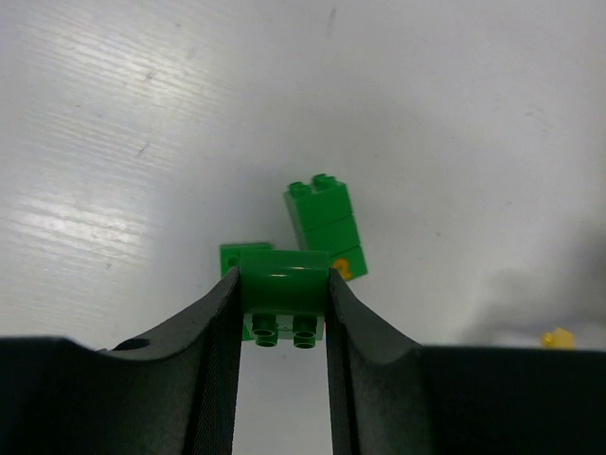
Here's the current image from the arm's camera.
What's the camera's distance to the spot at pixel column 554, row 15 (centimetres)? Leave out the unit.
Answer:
25.4
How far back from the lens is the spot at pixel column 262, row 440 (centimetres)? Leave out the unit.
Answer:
26.9
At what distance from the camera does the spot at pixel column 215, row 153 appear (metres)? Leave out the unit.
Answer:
0.215
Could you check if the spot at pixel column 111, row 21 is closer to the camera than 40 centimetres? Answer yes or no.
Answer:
Yes
